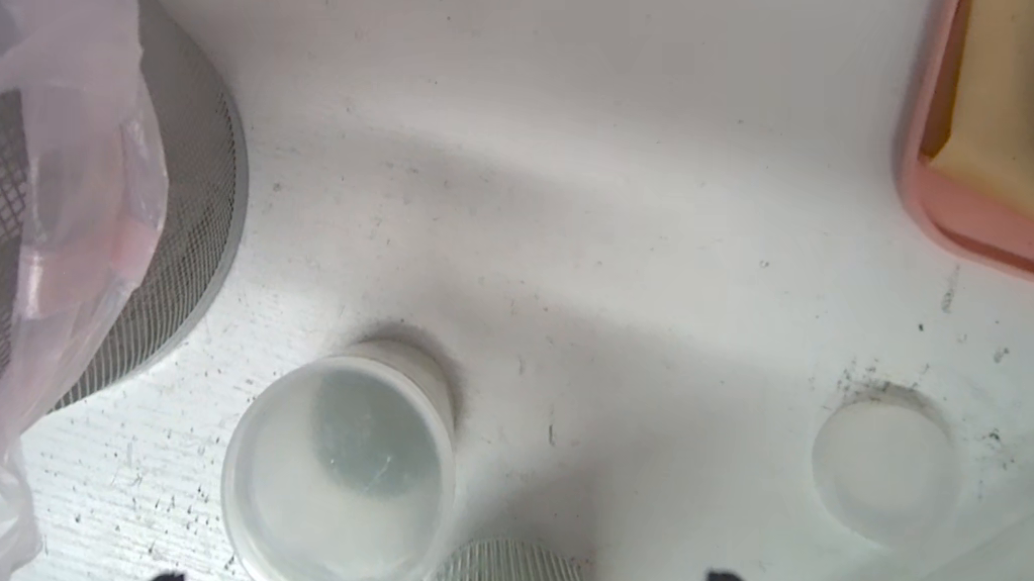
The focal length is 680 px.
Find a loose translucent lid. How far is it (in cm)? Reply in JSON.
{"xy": [883, 479], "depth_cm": 30.3}
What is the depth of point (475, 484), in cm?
30.9
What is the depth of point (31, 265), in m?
0.151
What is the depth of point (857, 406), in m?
0.306
